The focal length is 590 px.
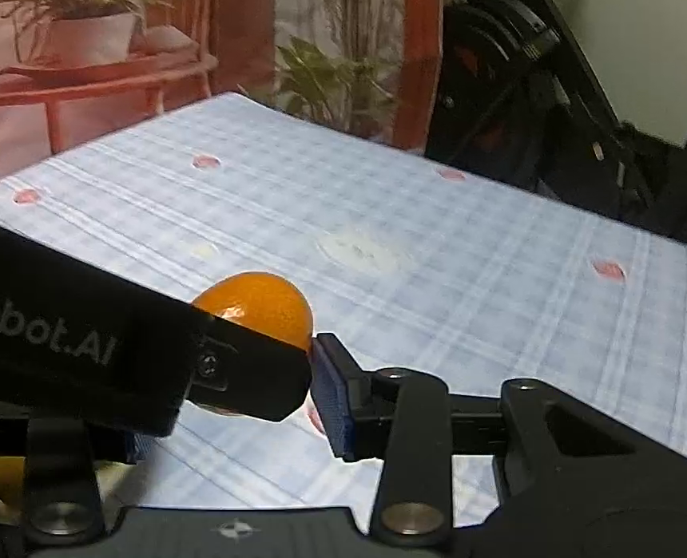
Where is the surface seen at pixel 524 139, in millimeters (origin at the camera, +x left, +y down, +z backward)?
(-388, -280, -1193)

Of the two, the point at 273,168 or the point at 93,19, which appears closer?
the point at 273,168

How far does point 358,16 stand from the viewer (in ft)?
3.428

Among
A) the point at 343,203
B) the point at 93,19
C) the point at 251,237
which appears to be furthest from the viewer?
the point at 93,19

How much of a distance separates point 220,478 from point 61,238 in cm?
23.1

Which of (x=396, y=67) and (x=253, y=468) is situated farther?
(x=396, y=67)

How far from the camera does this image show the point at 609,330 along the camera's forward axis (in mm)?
352

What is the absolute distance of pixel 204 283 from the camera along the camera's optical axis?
0.359 meters

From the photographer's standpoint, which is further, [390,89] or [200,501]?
[390,89]

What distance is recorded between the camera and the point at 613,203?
1015 millimetres

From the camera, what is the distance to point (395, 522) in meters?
0.060

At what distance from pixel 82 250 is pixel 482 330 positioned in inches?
10.35

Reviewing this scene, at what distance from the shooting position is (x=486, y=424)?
0.094 m

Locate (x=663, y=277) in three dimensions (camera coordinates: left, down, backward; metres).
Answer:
(-0.243, 0.006, -0.405)

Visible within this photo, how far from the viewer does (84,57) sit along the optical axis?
32.41 inches

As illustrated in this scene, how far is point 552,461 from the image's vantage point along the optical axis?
70 millimetres

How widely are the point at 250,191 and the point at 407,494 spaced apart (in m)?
0.419

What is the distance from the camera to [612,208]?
1.029 metres

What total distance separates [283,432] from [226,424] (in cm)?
2.7

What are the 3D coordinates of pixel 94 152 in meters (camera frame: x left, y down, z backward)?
(0.228, -0.115, -0.507)

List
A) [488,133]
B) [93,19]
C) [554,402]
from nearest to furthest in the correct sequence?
[554,402] → [93,19] → [488,133]

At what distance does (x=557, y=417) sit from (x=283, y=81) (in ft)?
3.401

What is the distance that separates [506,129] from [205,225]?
37.90 inches
